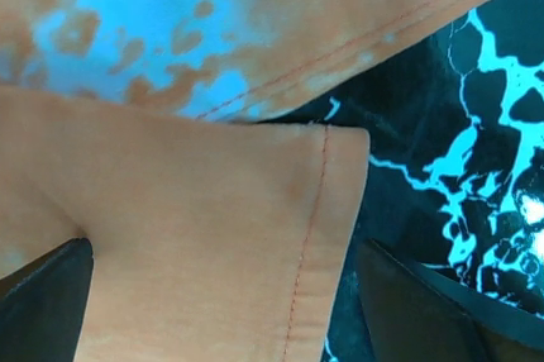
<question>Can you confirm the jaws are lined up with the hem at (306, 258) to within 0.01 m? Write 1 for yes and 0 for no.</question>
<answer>0</answer>
